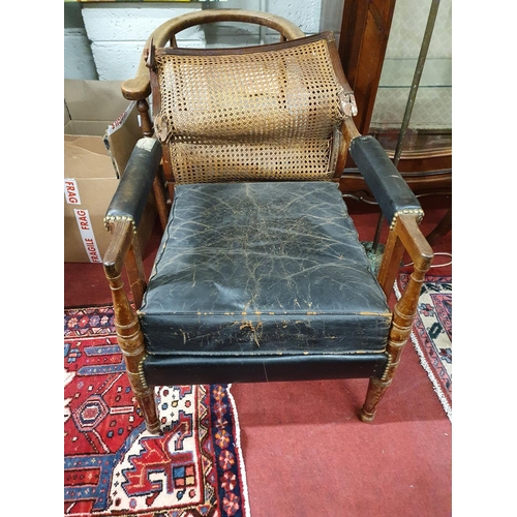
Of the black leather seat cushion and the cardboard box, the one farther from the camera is the cardboard box.
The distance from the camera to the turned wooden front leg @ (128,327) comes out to 4.3ft.
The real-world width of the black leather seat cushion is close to 1.7ft.
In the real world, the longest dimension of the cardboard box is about 1.9ft.
